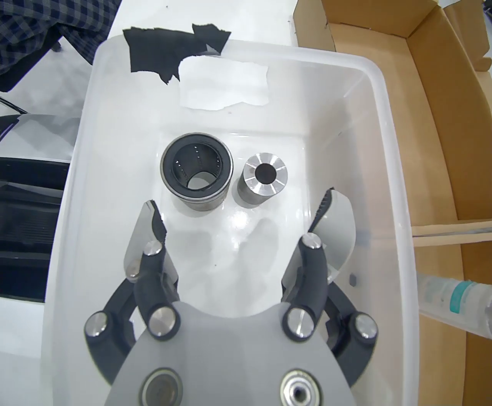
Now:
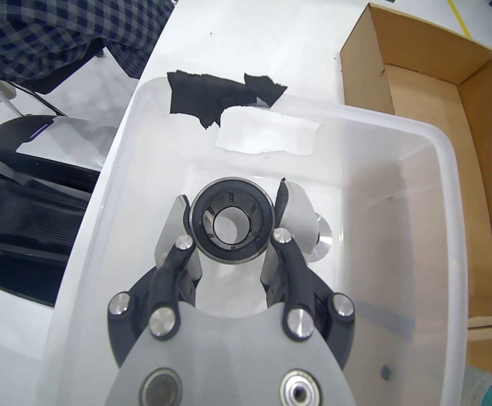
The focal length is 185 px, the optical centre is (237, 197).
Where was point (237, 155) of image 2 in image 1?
[203, 115]
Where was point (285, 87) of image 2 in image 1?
[229, 33]
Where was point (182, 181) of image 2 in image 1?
[153, 149]
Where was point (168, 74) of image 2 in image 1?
[124, 31]
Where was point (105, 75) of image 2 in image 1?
[65, 69]
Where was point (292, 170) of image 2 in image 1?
[256, 123]
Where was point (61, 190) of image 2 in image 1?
[37, 190]
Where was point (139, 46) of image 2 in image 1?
[97, 29]
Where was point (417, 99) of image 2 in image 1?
[369, 53]
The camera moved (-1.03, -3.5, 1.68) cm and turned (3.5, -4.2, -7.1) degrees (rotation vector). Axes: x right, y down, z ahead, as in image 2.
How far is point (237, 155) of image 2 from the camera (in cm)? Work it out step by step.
Match in image 1: (203, 115)
Lens distortion: small
Without the rotation = (203, 115) rotated by (-3.5, 4.2, 7.1) degrees = (227, 126)
Disparity in y = 126 - 155 = -29 px
Pixels from centre = 126 - 197 = -71 px
Depth = (focal length × move down - pixels from centre × move ahead) / disparity = (185 × (-3.5) - (-71) × 1.68) / (-29) = (-647.5 - (-119.28)) / (-29) = -528.22 / (-29) = 18.2 cm
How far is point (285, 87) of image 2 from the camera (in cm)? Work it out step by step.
Match in image 1: (229, 33)
Lens distortion: too large to triangulate
Depth by eye ≈ 9.7 cm
